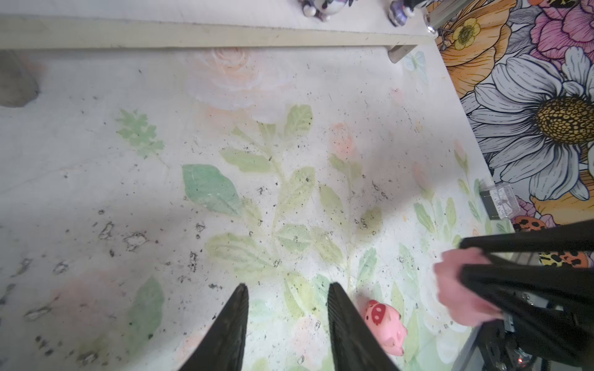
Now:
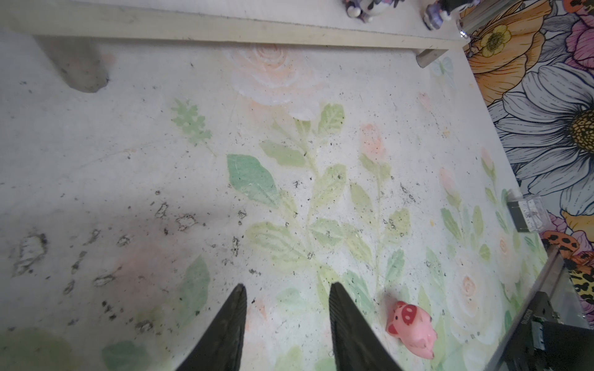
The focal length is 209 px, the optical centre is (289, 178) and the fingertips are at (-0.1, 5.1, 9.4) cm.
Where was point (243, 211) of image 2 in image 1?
[202, 224]
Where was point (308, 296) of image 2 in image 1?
[275, 305]
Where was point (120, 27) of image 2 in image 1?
[30, 37]
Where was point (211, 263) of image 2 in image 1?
[165, 282]
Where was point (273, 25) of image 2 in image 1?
[217, 28]
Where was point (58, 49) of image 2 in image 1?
out of view
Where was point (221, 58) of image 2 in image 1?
[174, 63]
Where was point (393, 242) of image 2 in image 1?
[365, 241]
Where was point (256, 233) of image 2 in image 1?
[216, 246]
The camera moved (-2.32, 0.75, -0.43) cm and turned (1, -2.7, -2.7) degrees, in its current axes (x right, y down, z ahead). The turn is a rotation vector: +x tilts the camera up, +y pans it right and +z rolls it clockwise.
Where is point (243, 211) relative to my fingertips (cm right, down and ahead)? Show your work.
Match in image 1: (202, 224)
Lens distortion: small
Without the rotation = (202, 224) rotated by (-1, 2.7, 2.7) degrees = (211, 223)
Disparity in x = 211 - 243 = -32 px
Pixels from centre = 211 - 289 = -78 px
Depth = (focal length * move right - pixels from centre * move ahead) / disparity = (209 * (-2.32) - (-78) * (-0.43)) / (-32) = (-484.88 - 33.54) / (-32) = -518.42 / (-32) = 16.2 cm
Right of the camera ~ -3.6 cm
Down from the camera ~ 2.4 cm
Offset = (right, down, depth) - fingertips = (-3.6, 2.4, 16.2) - (-0.1, 5.1, 9.4) = (-3.5, -2.7, 6.8) cm
Would the fingertips close on that exact spot? no
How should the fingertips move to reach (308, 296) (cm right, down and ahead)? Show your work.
Match in image 1: (275, 305)
Lens distortion: small
Without the rotation = (275, 305) rotated by (-1, 2.7, 2.7) degrees = (279, 309)
Disparity in x = 279 - 308 = -29 px
Pixels from centre = 279 - 289 = -10 px
Depth = (focal length * move right - pixels from centre * move ahead) / disparity = (209 * (-2.32) - (-10) * (-0.43)) / (-29) = (-484.88 - 4.3) / (-29) = -489.18 / (-29) = 16.9 cm
Right of the camera ~ 1.6 cm
Down from the camera ~ 8.9 cm
Offset = (right, down, depth) - fingertips = (1.6, 8.9, 16.9) - (-0.1, 5.1, 9.4) = (1.7, 3.8, 7.5) cm
Would the fingertips close on that exact spot? no
